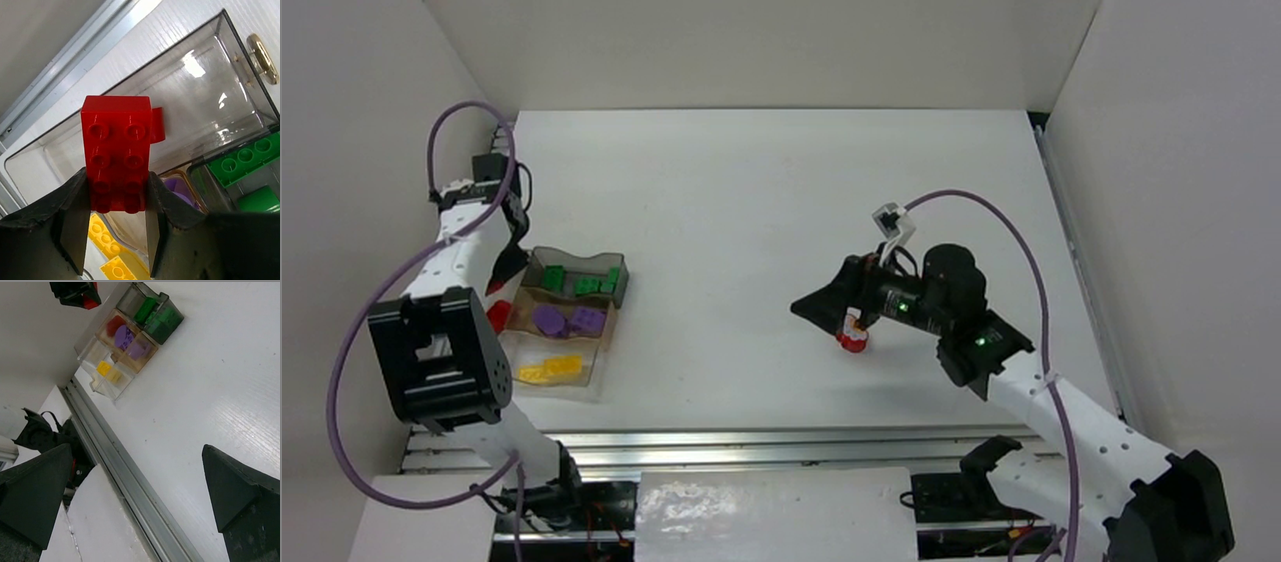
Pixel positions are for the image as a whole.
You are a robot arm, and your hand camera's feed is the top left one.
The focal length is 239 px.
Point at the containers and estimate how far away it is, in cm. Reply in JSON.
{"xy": [225, 73], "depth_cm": 20.5}
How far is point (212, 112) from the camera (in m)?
0.216
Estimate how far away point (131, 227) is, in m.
0.276
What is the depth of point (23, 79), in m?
0.284
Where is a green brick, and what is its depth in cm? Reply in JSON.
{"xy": [247, 159], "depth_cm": 20.8}
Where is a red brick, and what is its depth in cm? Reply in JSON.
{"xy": [116, 146], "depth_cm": 11.7}
